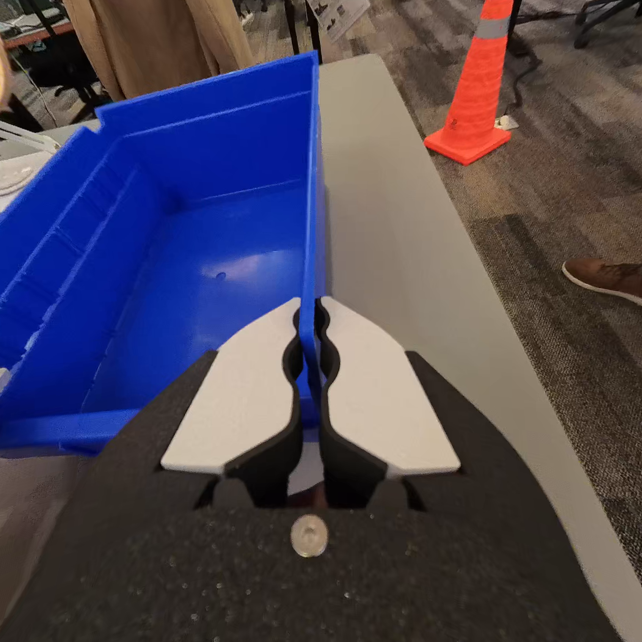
Q1. Compared with pixel column 517, row 96, is pixel column 521, row 19 farther from the camera? Return JSON.
A1. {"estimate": true}

Q2. Hey, which is nearer the camera, pixel column 419, row 170 or pixel column 504, row 129? Return JSON.
A2. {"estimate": "pixel column 419, row 170"}

Q3. Let me check the distance from pixel column 521, row 19 to pixel column 419, row 170. Measure in metres. Return JSON.
A3. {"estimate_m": 3.03}

Q4. How much distance lies between pixel column 548, row 2 and pixel column 289, row 165, point to point, in metres? Return JSON.
A4. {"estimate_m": 3.54}

Q5. For this image, determine the depth of pixel column 163, row 482. Measure in metres. Return JSON.
A5. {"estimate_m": 0.06}

Q6. Does pixel column 548, row 2 lie farther from the camera than pixel column 289, row 165? Return JSON.
A6. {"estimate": true}

